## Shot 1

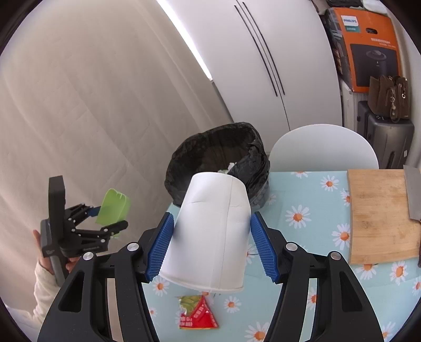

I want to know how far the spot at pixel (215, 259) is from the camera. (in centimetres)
approximately 9.0 cm
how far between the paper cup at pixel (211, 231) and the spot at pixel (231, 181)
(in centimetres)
approximately 4.2 cm
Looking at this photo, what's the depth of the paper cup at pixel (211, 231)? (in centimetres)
approximately 10.1 cm
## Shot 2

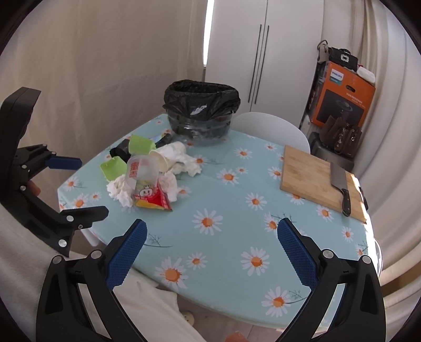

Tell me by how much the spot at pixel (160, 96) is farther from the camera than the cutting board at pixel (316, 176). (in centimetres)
approximately 50.3 cm
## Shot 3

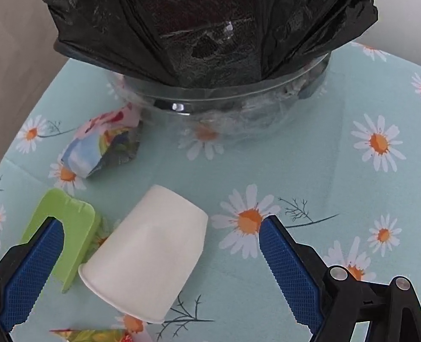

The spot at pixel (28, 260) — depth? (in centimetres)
approximately 7.1 cm
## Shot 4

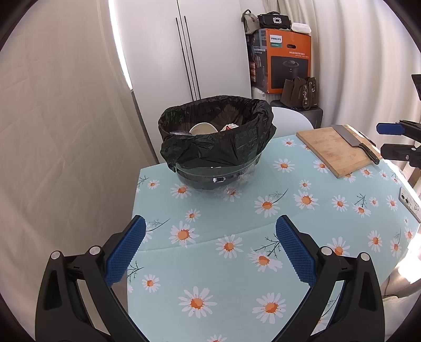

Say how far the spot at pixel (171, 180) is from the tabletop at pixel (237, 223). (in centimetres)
approximately 23.5 cm
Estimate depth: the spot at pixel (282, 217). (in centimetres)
approximately 10.1 cm
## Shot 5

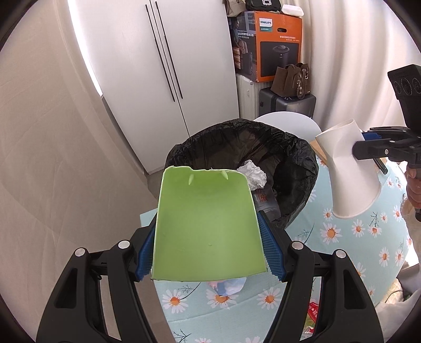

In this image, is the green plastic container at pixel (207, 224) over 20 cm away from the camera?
no
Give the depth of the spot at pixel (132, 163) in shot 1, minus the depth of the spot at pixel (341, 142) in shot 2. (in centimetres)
-10.9 cm
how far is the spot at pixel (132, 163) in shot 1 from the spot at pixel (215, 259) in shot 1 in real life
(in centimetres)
approximately 71.2 cm
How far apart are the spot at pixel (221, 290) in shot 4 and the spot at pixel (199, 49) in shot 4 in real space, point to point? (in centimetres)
approximately 140.5 cm
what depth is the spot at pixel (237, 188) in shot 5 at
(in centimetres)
approximately 12.2 cm
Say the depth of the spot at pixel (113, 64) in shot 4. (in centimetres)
approximately 77.3 cm
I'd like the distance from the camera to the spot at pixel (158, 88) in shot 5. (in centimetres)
approximately 101.1 cm
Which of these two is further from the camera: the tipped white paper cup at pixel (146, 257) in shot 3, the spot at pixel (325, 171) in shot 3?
the spot at pixel (325, 171) in shot 3
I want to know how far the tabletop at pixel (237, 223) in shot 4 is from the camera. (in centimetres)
approximately 33.9 cm
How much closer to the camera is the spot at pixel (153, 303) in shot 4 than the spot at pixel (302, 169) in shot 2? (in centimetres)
26.1 cm
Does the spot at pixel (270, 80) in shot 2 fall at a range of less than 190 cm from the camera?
yes
